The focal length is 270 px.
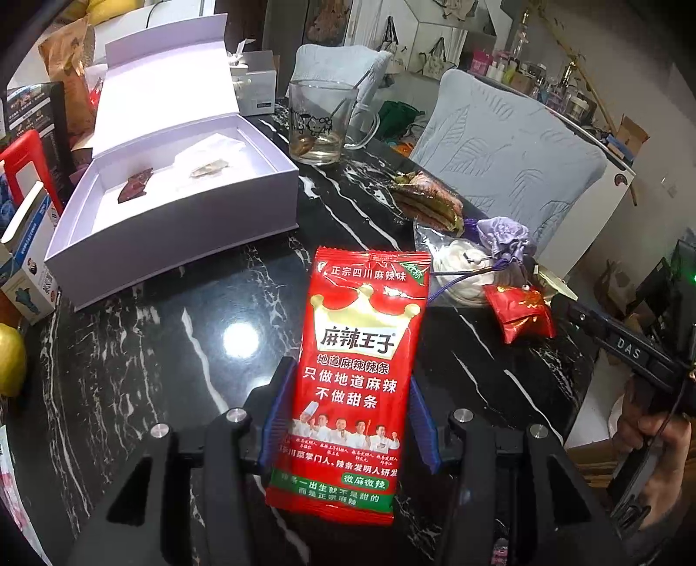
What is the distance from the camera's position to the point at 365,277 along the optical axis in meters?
0.125

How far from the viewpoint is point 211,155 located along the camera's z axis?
0.811 ft

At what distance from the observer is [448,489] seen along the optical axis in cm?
11.6

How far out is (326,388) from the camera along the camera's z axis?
0.106 m

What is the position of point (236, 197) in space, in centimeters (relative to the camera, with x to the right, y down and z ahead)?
(-8.0, -7.1, 17.5)

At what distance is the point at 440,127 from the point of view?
1.755 feet

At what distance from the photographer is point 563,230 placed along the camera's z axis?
111.4 centimetres

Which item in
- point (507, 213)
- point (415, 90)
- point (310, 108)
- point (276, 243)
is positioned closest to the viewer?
point (276, 243)

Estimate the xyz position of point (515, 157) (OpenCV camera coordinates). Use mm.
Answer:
(370, -299, 441)

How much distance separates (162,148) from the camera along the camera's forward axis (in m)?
0.257

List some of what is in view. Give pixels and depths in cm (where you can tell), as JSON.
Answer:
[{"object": "dark red packet", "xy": [135, 185], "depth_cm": 23.6}, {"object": "pale packet", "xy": [209, 168], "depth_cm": 26.0}, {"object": "lemon", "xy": [9, 362]}, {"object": "large red snack packet", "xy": [355, 370], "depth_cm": 10.7}, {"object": "glass mug", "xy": [322, 126]}, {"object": "open white box", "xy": [174, 205], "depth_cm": 14.9}]

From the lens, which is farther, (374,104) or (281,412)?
(374,104)

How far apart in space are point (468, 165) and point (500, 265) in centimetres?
44.2

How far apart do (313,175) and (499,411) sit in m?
0.308

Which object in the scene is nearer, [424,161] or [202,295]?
[202,295]

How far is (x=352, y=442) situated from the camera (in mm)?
94

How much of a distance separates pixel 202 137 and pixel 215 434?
0.374 m

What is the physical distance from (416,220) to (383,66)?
0.583 meters
